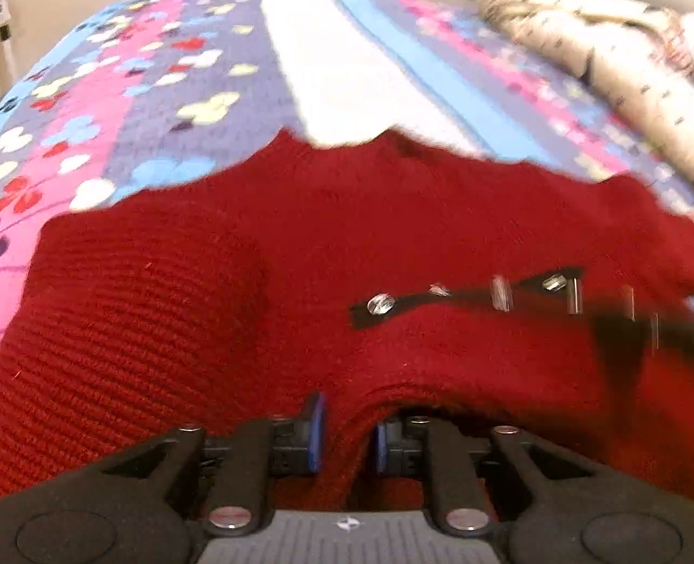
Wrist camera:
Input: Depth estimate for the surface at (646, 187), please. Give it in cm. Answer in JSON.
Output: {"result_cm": 38.8}
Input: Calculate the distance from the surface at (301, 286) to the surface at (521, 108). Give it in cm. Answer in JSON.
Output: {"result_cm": 53.0}
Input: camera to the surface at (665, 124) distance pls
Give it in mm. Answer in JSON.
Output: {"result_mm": 602}
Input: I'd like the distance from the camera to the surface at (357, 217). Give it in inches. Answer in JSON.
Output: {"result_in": 10.9}
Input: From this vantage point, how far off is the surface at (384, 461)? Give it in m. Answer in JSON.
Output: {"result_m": 0.094}
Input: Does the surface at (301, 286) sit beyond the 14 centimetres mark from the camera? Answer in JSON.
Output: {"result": true}
